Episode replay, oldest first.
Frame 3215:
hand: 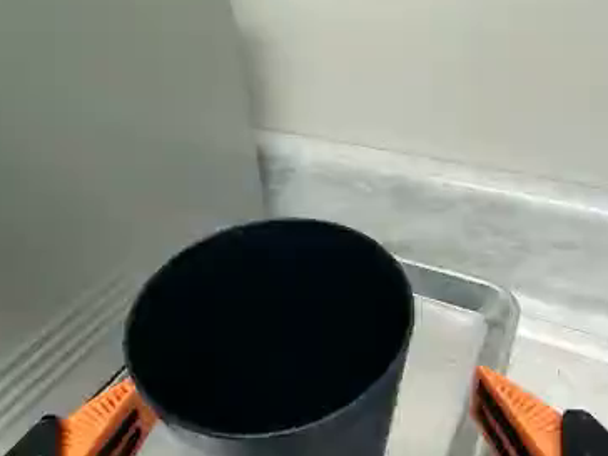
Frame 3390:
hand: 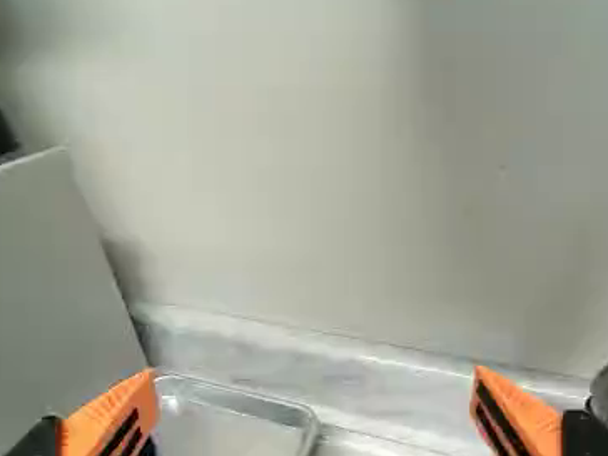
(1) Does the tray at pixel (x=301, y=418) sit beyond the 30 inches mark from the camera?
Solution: No.
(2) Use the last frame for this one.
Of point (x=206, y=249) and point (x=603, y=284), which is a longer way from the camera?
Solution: point (x=206, y=249)
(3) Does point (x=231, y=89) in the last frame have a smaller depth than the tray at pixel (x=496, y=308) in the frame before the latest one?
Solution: No.
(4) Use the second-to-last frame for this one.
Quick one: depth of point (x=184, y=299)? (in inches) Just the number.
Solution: 6
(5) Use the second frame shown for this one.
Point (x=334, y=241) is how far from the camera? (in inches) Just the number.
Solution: 16
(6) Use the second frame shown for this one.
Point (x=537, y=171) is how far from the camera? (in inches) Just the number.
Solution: 13
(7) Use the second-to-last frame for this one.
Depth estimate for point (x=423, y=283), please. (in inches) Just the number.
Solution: 14
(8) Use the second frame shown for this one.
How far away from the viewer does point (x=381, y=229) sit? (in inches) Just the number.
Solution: 15
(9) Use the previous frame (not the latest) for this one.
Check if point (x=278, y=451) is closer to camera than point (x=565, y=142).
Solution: Yes.
